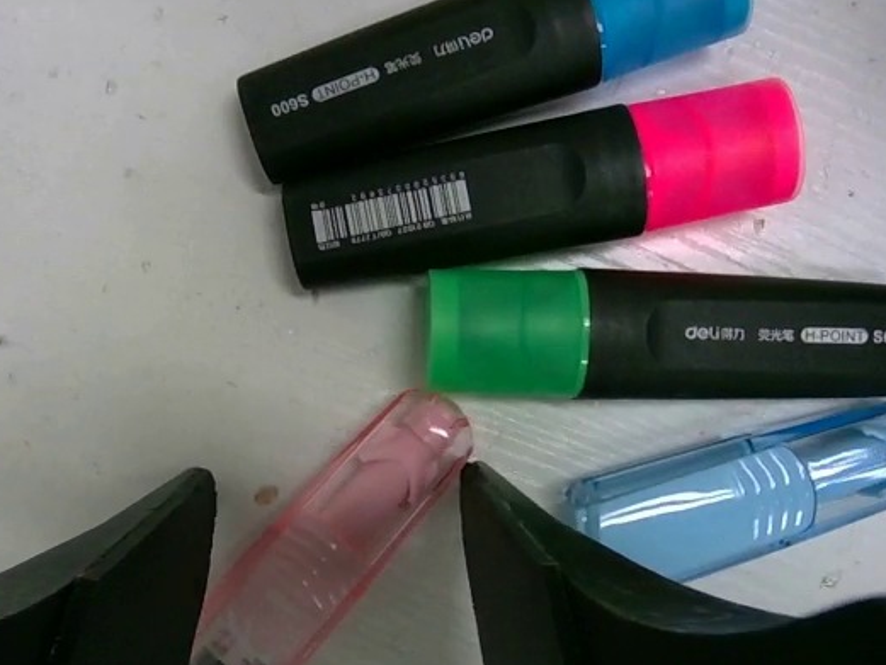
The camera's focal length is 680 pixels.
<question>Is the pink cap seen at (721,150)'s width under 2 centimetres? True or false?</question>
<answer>false</answer>
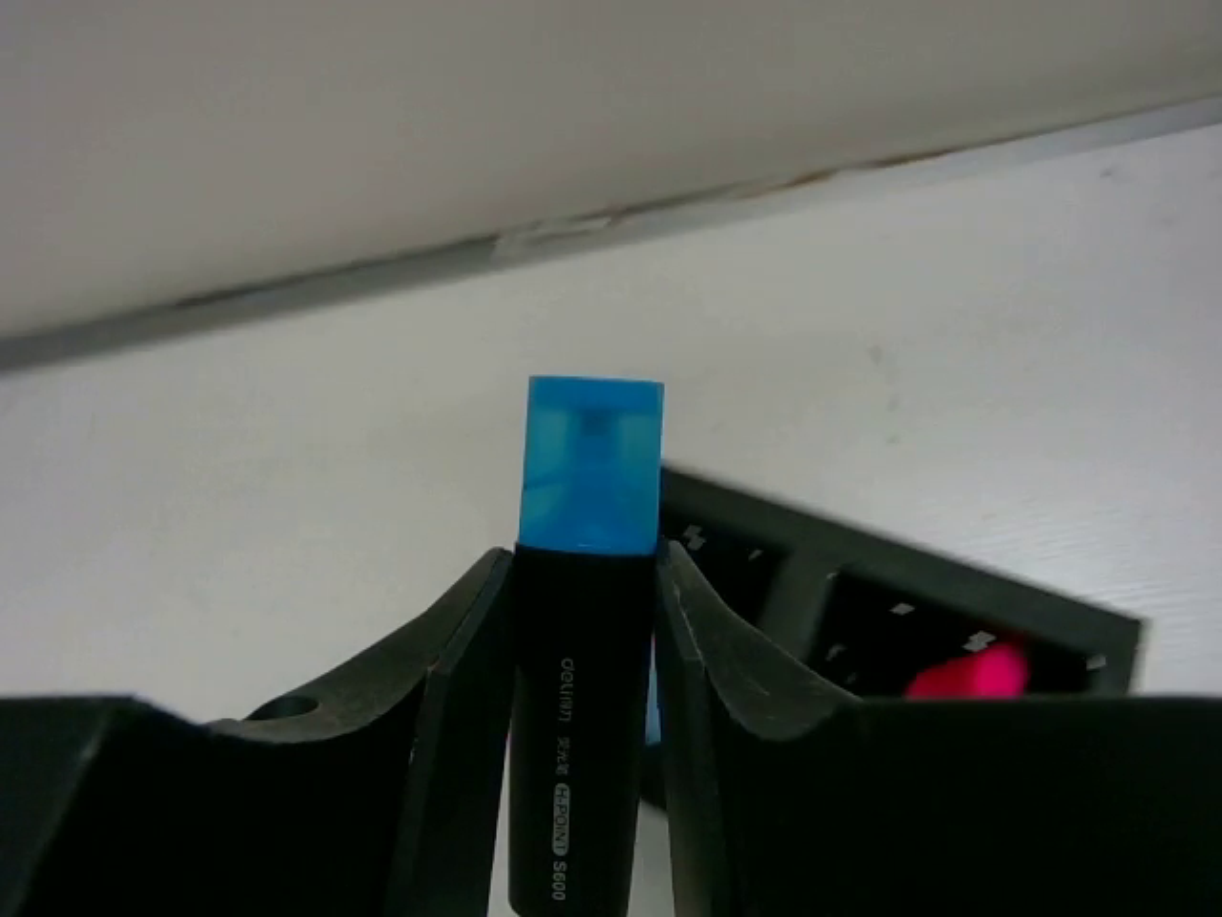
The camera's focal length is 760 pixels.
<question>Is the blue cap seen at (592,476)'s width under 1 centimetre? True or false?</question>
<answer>false</answer>
